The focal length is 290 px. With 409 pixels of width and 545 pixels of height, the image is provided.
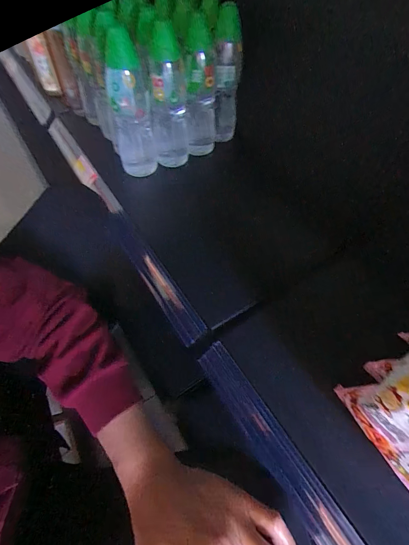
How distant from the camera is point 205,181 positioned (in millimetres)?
661

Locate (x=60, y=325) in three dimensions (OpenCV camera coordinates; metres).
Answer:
(-0.165, 0.061, 0.327)

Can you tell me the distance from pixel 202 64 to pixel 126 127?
0.212 metres

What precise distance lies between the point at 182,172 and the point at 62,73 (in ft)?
1.125

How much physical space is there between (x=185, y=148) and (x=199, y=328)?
427mm

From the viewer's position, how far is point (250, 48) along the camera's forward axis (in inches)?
20.58

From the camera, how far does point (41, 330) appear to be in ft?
1.054

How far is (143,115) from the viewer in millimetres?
508

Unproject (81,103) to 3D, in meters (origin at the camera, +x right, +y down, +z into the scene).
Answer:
(-0.287, -0.393, 0.665)

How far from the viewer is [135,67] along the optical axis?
0.437m

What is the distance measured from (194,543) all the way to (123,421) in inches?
4.61

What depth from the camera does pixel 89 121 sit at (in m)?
0.682

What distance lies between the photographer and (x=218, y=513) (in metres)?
0.233

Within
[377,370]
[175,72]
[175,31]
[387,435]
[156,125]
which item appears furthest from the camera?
[156,125]

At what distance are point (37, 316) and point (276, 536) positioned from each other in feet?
1.004

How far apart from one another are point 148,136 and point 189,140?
10.8 centimetres

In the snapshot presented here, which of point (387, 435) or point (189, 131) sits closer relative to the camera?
point (387, 435)

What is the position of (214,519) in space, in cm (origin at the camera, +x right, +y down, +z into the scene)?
(0.8, 19.8, 22.9)

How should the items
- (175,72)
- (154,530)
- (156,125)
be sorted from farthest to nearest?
(156,125) → (175,72) → (154,530)

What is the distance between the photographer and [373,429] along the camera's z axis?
30.5 cm

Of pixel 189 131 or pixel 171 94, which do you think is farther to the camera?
pixel 189 131

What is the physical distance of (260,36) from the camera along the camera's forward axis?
481 mm

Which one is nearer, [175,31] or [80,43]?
[175,31]
